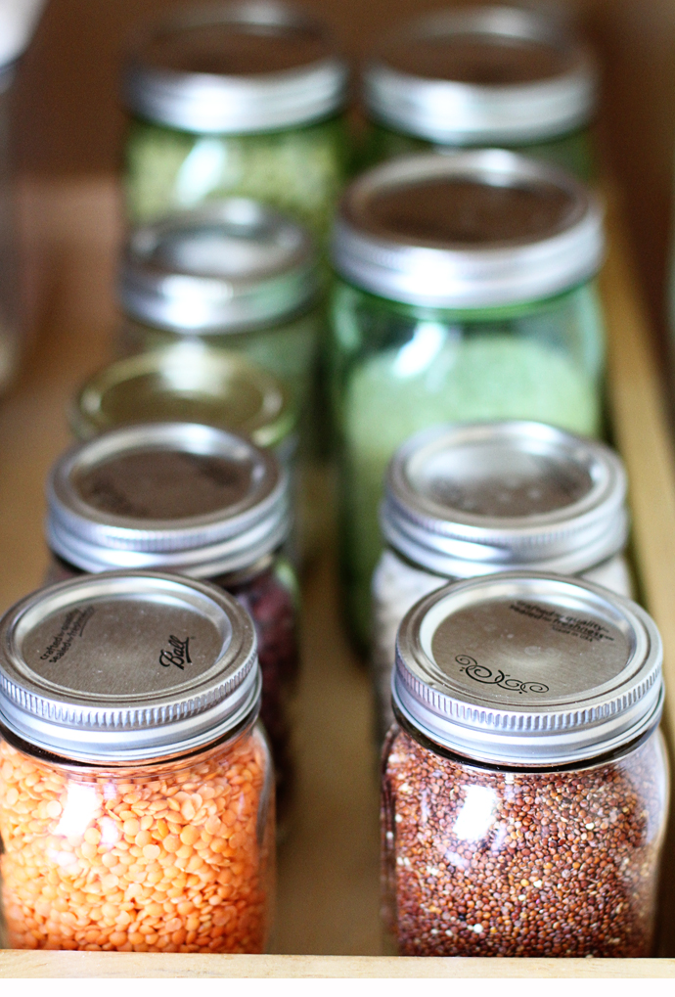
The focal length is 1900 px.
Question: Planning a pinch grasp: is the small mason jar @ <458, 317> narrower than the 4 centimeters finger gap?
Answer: no

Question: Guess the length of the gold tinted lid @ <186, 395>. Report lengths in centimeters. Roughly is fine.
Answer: about 7 centimeters

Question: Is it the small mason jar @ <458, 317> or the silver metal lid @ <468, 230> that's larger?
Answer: the small mason jar

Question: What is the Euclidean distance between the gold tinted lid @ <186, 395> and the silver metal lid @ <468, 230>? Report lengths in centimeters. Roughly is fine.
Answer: about 11 centimeters

